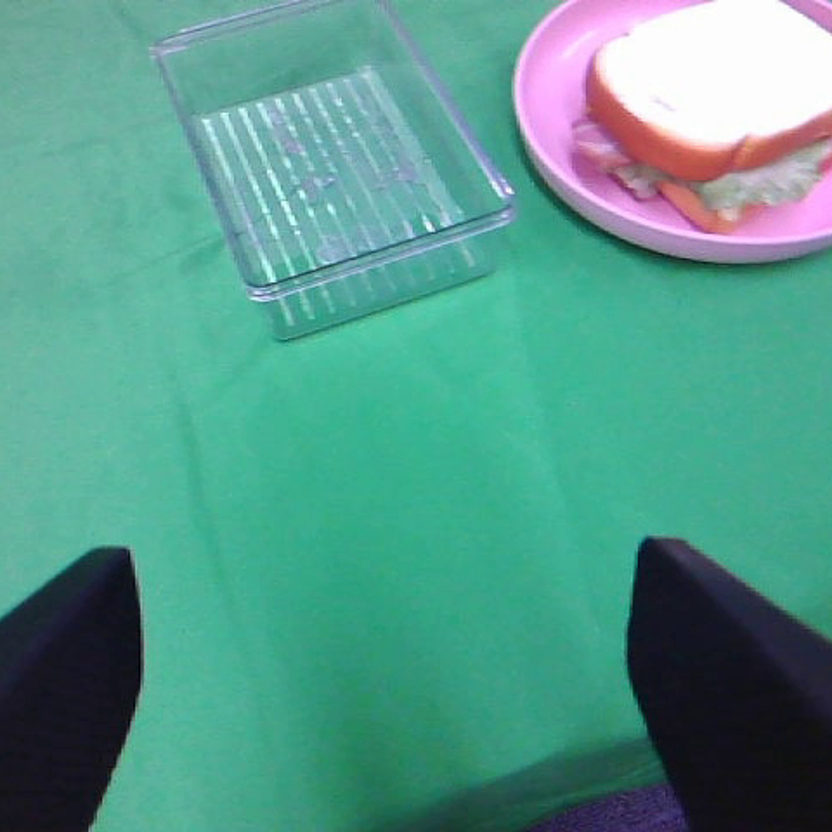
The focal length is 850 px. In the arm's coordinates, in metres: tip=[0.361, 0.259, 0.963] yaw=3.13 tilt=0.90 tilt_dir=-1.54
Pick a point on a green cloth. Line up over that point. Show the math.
Green cloth: at (382, 515)
Spot straight below the gripper: (399, 778)
Error right in the picture ≈ -0.006 m
Error up in the picture ≈ 0.104 m
Picture right, in the arm's axes = (cos(yaw), sin(yaw)) = (cos(3.13), sin(3.13)) = (-1.000, 0.012)
Picture up, in the arm's axes = (-sin(yaw), cos(yaw)) = (-0.012, -1.000)
Move = error right × picture right + error up × picture up = -0.006 × (-1.000, 0.012) + 0.104 × (-0.012, -1.000) = (0.005, -0.104) m
Target = tip + move = (0.361, 0.259) + (0.005, -0.104) = (0.366, 0.155) m
Distance to move = √(0.005² + (-0.104)²) = 0.104 m
Lined up before the move (within 0.02 m)? 0.104 ≥ 0.02, so no
